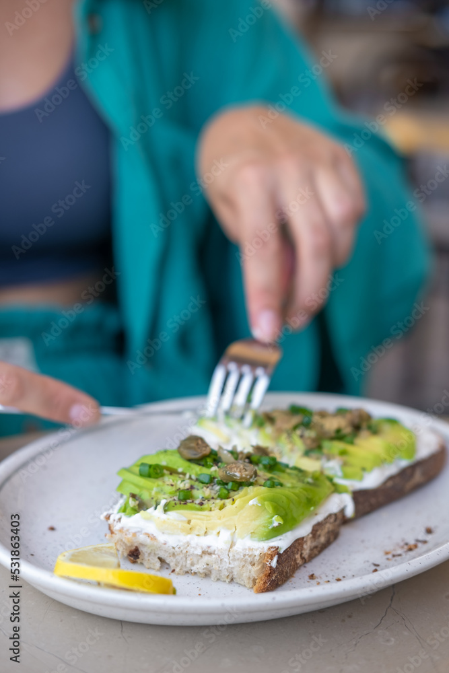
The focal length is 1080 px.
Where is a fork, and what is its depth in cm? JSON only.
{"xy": [242, 378], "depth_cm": 64.9}
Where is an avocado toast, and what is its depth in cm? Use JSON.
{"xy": [224, 514], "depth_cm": 50.6}
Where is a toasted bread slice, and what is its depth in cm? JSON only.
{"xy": [227, 559], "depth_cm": 49.8}
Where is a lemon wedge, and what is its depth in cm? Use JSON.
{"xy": [108, 570], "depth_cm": 46.7}
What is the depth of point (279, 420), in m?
0.605
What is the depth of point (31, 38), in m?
0.786
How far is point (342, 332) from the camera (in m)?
0.784
